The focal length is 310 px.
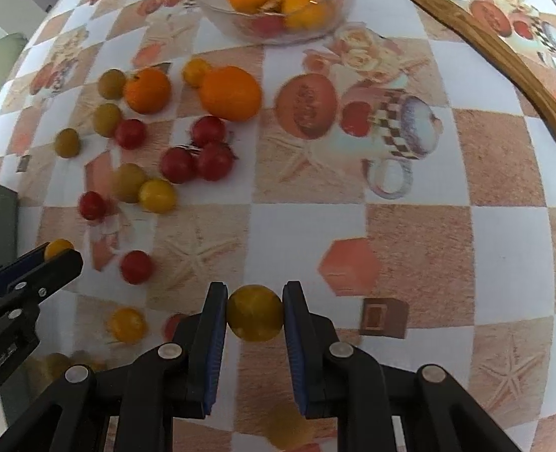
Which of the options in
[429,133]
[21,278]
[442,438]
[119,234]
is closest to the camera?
[442,438]

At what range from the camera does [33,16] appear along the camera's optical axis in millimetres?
797

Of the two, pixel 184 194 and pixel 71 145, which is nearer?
pixel 184 194

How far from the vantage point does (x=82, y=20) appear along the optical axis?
294mm

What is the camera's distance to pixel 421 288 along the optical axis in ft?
0.488

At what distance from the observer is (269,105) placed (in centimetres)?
19.3

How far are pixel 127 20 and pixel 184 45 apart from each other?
0.121 metres

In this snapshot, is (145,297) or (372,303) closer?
(372,303)

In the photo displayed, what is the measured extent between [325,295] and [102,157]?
7.65 inches

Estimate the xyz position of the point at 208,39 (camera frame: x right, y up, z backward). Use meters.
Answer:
(-0.057, 0.158, -0.224)

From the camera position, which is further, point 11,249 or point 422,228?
point 11,249

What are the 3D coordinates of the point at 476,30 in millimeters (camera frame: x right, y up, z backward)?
(157, 146, -166)

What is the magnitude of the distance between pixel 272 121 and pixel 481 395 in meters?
0.209

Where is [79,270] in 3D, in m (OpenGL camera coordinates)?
(-0.121, -0.028, -0.160)

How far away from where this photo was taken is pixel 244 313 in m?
0.107

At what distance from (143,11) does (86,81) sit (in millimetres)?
105

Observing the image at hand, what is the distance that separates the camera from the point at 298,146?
18.1 cm

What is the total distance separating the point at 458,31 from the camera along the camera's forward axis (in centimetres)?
17.6

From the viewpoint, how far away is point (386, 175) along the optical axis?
167 millimetres

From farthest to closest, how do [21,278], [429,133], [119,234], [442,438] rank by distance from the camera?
[119,234], [429,133], [21,278], [442,438]

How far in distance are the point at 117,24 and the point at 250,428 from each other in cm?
40.2

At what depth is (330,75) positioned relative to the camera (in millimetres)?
191

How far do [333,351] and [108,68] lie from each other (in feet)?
1.017
